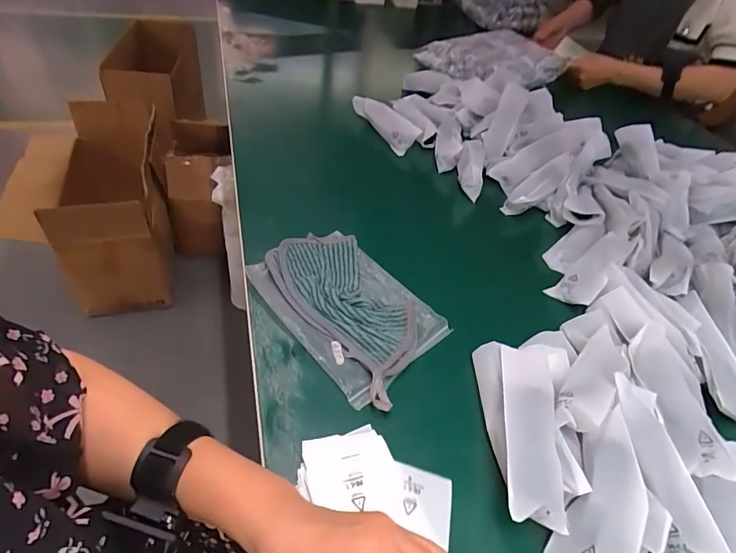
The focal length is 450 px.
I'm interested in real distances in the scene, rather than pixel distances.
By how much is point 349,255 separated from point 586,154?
1.402 ft

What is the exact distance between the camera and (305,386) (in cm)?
43.8

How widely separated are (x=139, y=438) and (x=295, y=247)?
28.6 centimetres

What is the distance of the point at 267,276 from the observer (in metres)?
0.521

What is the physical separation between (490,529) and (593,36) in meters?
1.295

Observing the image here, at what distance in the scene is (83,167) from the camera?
4.935 feet

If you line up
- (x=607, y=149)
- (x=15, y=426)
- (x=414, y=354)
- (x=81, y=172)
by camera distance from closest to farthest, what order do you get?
(x=15, y=426) < (x=414, y=354) < (x=607, y=149) < (x=81, y=172)

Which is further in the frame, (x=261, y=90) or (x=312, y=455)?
(x=261, y=90)

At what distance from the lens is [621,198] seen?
644mm

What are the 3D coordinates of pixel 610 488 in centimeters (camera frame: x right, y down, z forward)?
(18.9, 16.5, 35.1)

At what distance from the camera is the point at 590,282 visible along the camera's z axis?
0.551m

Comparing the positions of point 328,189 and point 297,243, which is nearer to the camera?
point 297,243

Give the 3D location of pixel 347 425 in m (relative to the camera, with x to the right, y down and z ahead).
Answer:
(-0.018, 0.136, 0.413)

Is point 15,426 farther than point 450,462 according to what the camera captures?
No

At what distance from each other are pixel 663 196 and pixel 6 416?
0.734 metres

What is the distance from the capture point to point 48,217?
109.3cm

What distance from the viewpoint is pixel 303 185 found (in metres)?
1.075

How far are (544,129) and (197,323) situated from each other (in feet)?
4.235

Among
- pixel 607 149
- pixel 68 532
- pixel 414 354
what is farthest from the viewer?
pixel 607 149

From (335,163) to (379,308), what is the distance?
0.583 meters

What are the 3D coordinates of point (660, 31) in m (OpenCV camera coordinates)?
(0.608, -0.509, 0.939)

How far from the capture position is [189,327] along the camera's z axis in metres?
1.562

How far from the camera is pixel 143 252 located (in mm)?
1219
